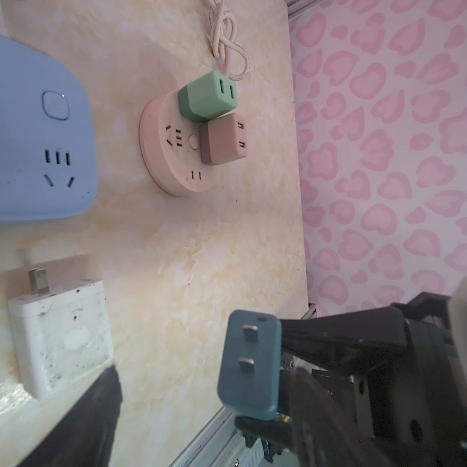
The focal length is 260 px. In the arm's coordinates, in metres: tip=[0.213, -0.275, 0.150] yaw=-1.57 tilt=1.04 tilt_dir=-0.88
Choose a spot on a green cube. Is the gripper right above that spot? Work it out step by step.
Green cube: at (206, 101)
Where the gripper would land: (55, 336)
Error right in the picture ≈ 0.108 m
Error up in the picture ≈ 0.184 m
Picture right, in the arm's axes = (cos(yaw), sin(yaw)) = (cos(-1.57), sin(-1.57)) = (0.001, -1.000)
Picture up, in the arm's axes = (-sin(yaw), cos(yaw)) = (1.000, 0.001)
Move = error right · picture right + error up · picture up = 0.108 · (0.001, -1.000) + 0.184 · (1.000, 0.001) = (0.184, -0.108) m
New position = tip + move = (0.213, -0.275) + (0.184, -0.108) = (0.397, -0.383) m
Length of the move = √(0.184² + (-0.108)²) = 0.213 m
Lined up (within 0.02 m)? 0.213 ≥ 0.02, so no
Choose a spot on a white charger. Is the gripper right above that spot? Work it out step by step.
White charger: at (62, 336)
Where the gripper would land: (55, 336)
Error right in the picture ≈ 0.004 m
Error up in the picture ≈ -0.001 m
Picture right, in the arm's axes = (cos(yaw), sin(yaw)) = (cos(-1.57), sin(-1.57)) = (0.001, -1.000)
Picture up, in the arm's axes = (-sin(yaw), cos(yaw)) = (1.000, 0.001)
Move = error right · picture right + error up · picture up = 0.004 · (0.001, -1.000) + (-0.001) · (1.000, 0.001) = (-0.001, -0.004) m
New position = tip + move = (0.213, -0.275) + (-0.001, -0.004) = (0.212, -0.279) m
Length of the move = √((-0.001)² + (-0.004)²) = 0.004 m
Lined up (within 0.02 m)? 0.004 < 0.02, so yes
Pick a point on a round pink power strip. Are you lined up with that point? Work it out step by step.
Round pink power strip: at (179, 162)
Where the gripper would land: (55, 336)
Error right in the picture ≈ 0.107 m
Error up in the picture ≈ 0.136 m
Picture right, in the arm's axes = (cos(yaw), sin(yaw)) = (cos(-1.57), sin(-1.57)) = (0.001, -1.000)
Picture up, in the arm's axes = (-sin(yaw), cos(yaw)) = (1.000, 0.001)
Move = error right · picture right + error up · picture up = 0.107 · (0.001, -1.000) + 0.136 · (1.000, 0.001) = (0.136, -0.107) m
New position = tip + move = (0.213, -0.275) + (0.136, -0.107) = (0.349, -0.382) m
Length of the move = √(0.136² + (-0.107)²) = 0.173 m
Lined up (within 0.02 m)? 0.173 ≥ 0.02, so no
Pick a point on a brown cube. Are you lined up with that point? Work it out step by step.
Brown cube: at (221, 139)
Where the gripper would land: (55, 336)
Error right in the picture ≈ 0.138 m
Error up in the picture ≈ 0.161 m
Picture right, in the arm's axes = (cos(yaw), sin(yaw)) = (cos(-1.57), sin(-1.57)) = (0.001, -1.000)
Picture up, in the arm's axes = (-sin(yaw), cos(yaw)) = (1.000, 0.001)
Move = error right · picture right + error up · picture up = 0.138 · (0.001, -1.000) + 0.161 · (1.000, 0.001) = (0.161, -0.138) m
New position = tip + move = (0.213, -0.275) + (0.161, -0.138) = (0.374, -0.413) m
Length of the move = √(0.161² + (-0.138)²) = 0.212 m
Lined up (within 0.02 m)? 0.212 ≥ 0.02, so no
